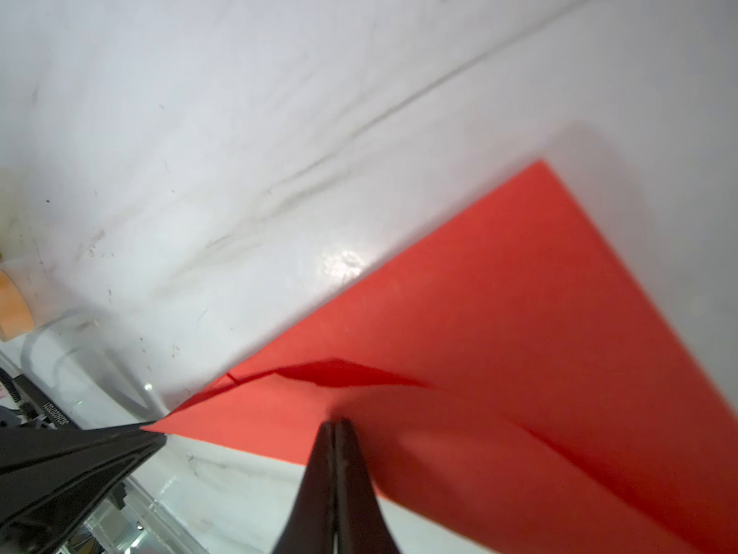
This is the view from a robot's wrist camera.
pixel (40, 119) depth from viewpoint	10.3 cm
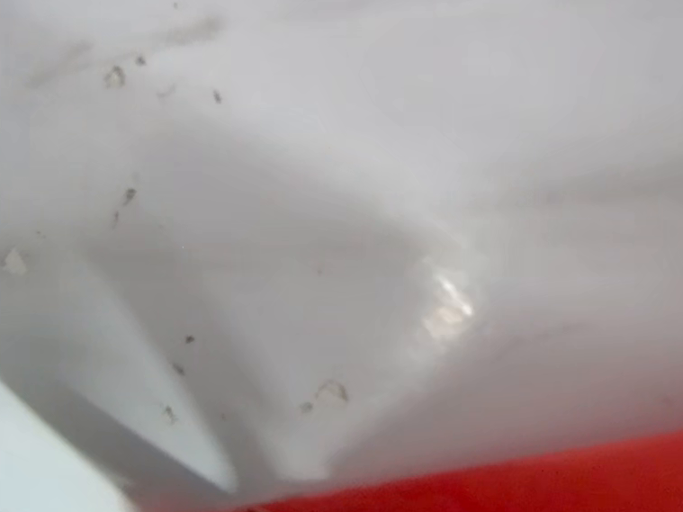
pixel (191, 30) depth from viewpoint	8.5 cm
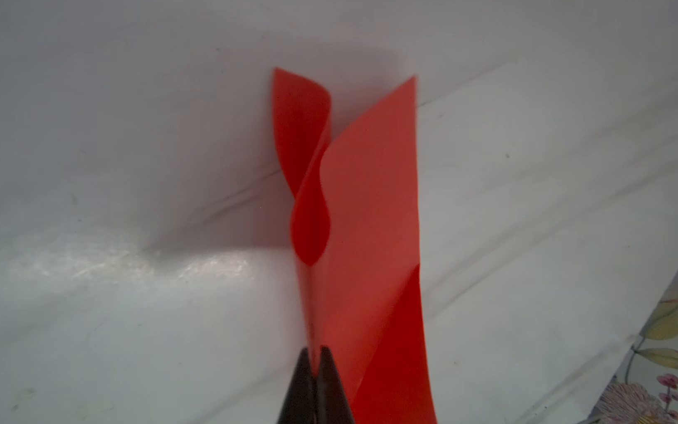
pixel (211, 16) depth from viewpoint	8.2 cm
